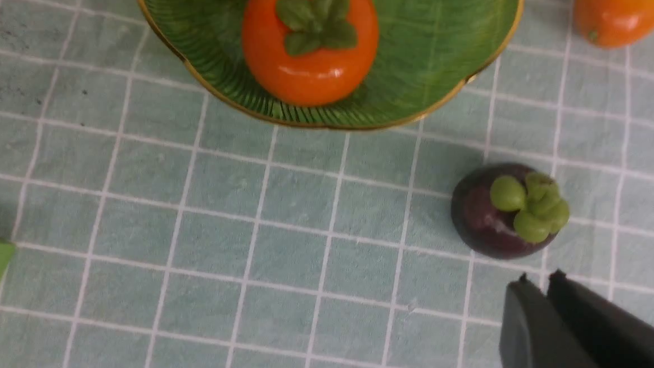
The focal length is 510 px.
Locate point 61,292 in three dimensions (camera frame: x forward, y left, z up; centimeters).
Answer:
(32.0, 16.3, -6.7)

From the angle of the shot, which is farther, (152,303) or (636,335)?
(152,303)

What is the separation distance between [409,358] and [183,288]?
15.1 centimetres

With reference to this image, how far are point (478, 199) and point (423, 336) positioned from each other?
9.8cm

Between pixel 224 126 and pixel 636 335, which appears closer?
pixel 636 335

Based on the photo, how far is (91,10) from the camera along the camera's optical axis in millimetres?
348

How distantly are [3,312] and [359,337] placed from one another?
0.719 ft

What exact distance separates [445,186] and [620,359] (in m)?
0.266

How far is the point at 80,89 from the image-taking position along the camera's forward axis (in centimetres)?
33.9

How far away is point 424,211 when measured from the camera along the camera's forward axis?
0.340m

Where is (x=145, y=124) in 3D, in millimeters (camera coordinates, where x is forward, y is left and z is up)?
(338, 118, 39)

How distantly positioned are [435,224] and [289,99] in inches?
4.98

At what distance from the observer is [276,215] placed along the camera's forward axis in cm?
33.4

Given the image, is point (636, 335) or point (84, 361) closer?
point (636, 335)

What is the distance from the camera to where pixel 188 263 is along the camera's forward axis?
1.070 ft

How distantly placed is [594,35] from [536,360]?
0.326 m

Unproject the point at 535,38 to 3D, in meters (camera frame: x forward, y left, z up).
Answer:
(0.368, -0.150, 0.105)

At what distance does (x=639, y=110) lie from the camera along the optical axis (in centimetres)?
36.2

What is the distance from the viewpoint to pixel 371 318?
327 mm

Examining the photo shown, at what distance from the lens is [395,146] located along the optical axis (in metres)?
0.346

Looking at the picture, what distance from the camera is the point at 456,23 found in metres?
0.356
